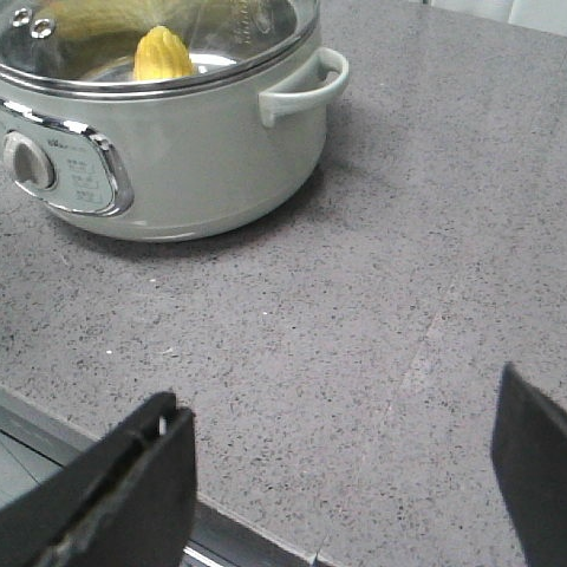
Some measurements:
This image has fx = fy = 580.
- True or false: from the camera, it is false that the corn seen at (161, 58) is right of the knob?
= false
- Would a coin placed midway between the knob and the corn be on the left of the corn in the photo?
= yes
